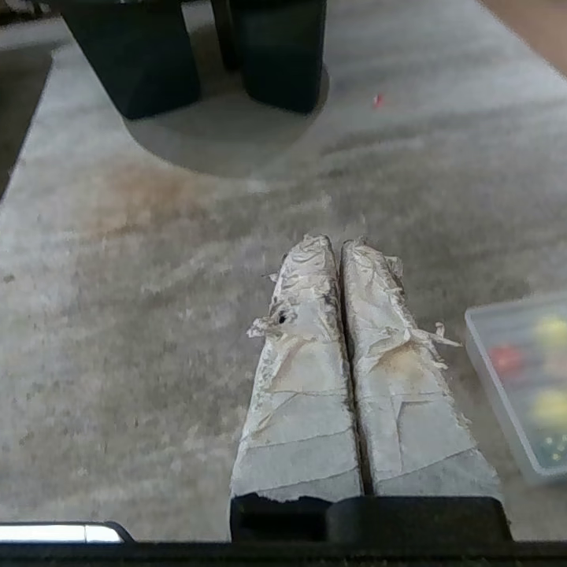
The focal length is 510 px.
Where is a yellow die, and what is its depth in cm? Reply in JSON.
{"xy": [555, 409], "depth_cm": 71.3}
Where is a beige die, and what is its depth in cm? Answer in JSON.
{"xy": [562, 365], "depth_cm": 75.4}
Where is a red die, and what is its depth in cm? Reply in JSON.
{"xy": [508, 357], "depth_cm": 77.0}
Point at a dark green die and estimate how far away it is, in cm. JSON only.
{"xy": [556, 450], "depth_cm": 67.9}
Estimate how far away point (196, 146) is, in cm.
132.1
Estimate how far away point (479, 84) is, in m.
1.392
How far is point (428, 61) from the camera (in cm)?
150.0
